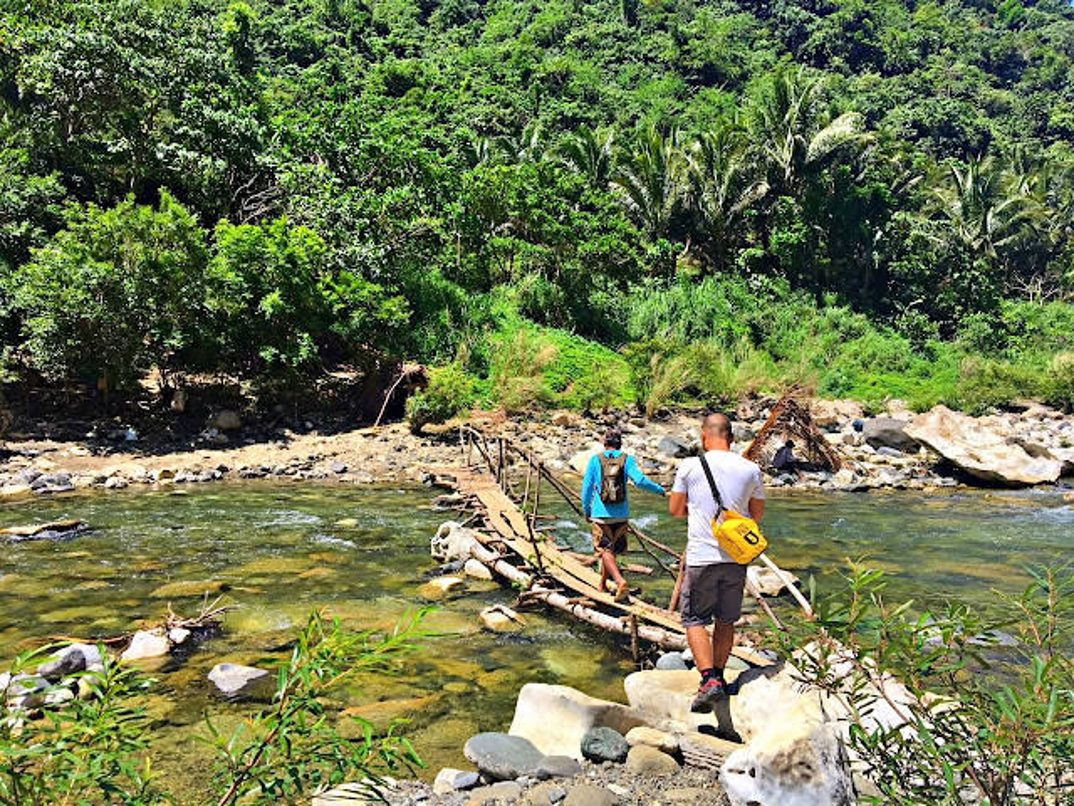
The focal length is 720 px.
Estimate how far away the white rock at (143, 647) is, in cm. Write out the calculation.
Edges: (121, 653), (172, 645)
Physical span ≈ 37.0 cm
Span in pixels = √((172 − 121)² + (653 − 645)²) = 52 px
Distance = focal length × physical span ÷ span in pixels = 720 × 37.0 ÷ 52 = 512.3 cm
